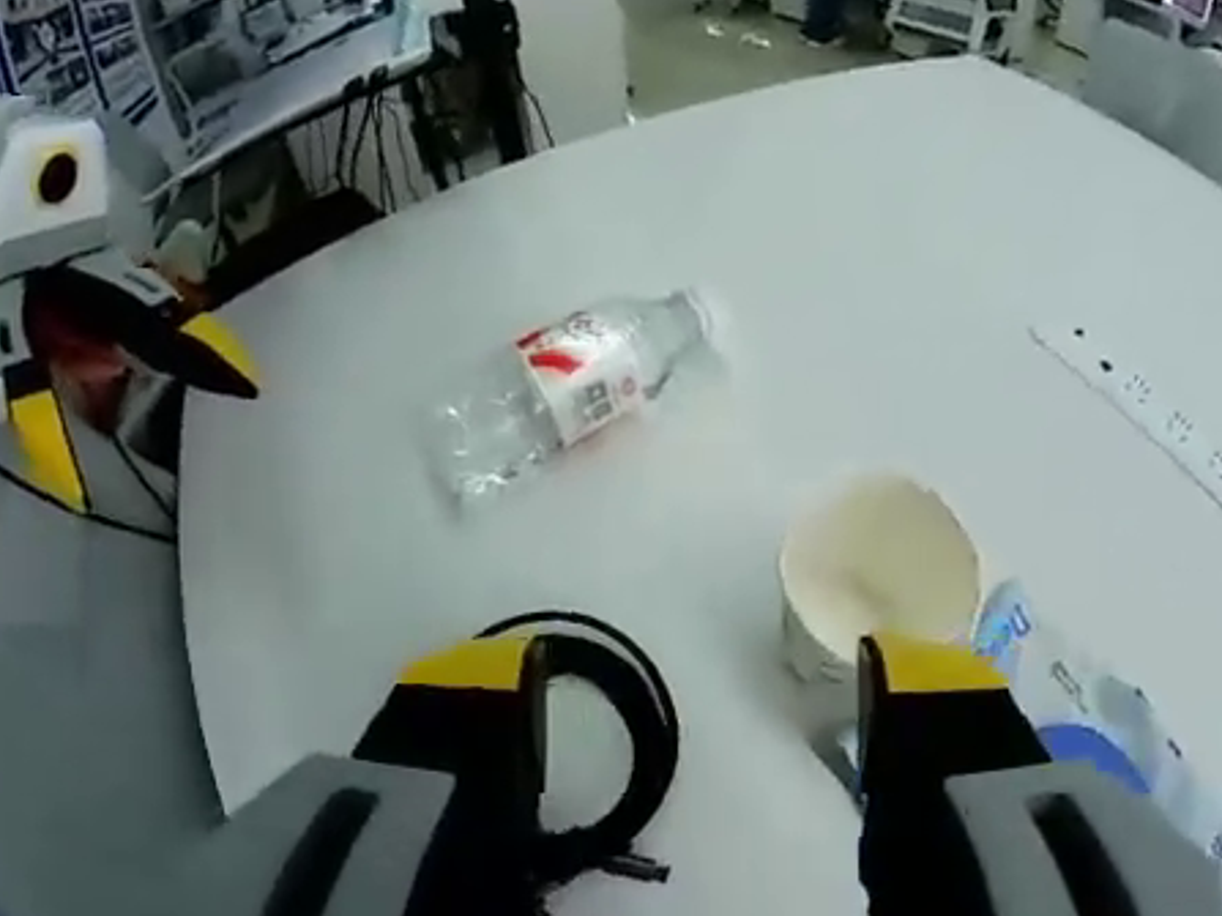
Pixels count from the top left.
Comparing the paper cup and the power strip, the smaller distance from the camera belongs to the paper cup.
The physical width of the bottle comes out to 0.058m.
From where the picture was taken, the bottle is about 0.274m away.
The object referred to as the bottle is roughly 0.163m long.
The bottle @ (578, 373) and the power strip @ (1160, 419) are 0.370m apart.
